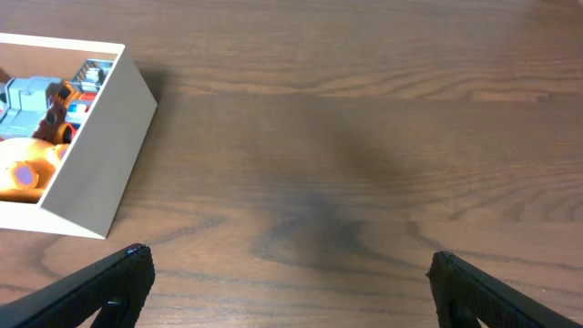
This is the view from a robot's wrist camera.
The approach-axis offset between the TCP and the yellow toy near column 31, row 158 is 0.183 meters.
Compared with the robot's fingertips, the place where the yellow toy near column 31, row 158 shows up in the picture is higher.
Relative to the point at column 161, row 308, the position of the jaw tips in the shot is higher.
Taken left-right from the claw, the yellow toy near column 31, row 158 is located 0.248 meters left.
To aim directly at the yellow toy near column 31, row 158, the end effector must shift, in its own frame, down.
